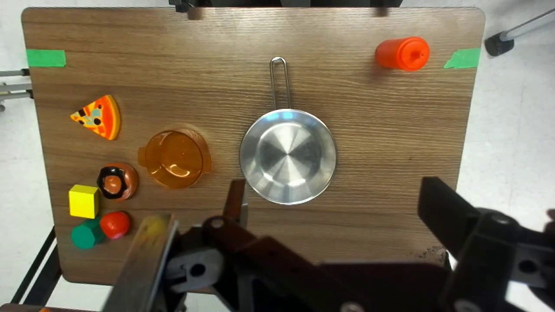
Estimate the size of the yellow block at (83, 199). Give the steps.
True size ≈ 5.0 cm
Edge pixels: (81, 217), (85, 185)
Size in the image = √((85 - 81)² + (217 - 185)²) = 32 px
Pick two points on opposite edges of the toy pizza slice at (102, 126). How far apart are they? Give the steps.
True size ≈ 5.8 cm
Edge pixels: (89, 103), (110, 140)
Size in the image = √((110 - 89)² + (140 - 103)²) = 43 px
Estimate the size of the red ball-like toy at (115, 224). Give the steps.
True size ≈ 4.1 cm
Edge pixels: (111, 212), (121, 237)
Size in the image = √((121 - 111)² + (237 - 212)²) = 27 px
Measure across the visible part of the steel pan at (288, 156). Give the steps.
True size ≈ 11.9 cm
Edge pixels: (255, 121), (336, 151)
Size in the image = √((336 - 255)² + (151 - 121)²) = 86 px
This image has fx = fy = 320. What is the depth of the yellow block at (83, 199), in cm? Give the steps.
Depth = focal length · true size / size in the image = 320 · 5.0 / 32 = 50.0 cm
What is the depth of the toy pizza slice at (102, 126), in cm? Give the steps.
Depth = focal length · true size / size in the image = 320 · 5.8 / 43 = 43.2 cm
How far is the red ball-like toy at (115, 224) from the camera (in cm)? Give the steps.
Depth = focal length · true size / size in the image = 320 · 4.1 / 27 = 48.6 cm
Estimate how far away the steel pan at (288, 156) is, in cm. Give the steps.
Depth = focal length · true size / size in the image = 320 · 11.9 / 86 = 44.3 cm
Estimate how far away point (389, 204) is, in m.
0.471
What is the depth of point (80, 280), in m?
0.553
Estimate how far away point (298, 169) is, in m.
0.466
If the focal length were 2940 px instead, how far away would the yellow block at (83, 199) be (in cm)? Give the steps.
Depth = focal length · true size / size in the image = 2940 · 5.0 / 32 = 459.4 cm
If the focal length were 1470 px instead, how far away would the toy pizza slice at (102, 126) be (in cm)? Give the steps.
Depth = focal length · true size / size in the image = 1470 · 5.8 / 43 = 198.3 cm
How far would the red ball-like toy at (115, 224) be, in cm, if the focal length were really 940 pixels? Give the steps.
Depth = focal length · true size / size in the image = 940 · 4.1 / 27 = 142.7 cm
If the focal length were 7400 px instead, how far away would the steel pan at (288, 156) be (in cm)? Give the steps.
Depth = focal length · true size / size in the image = 7400 · 11.9 / 86 = 1024.0 cm
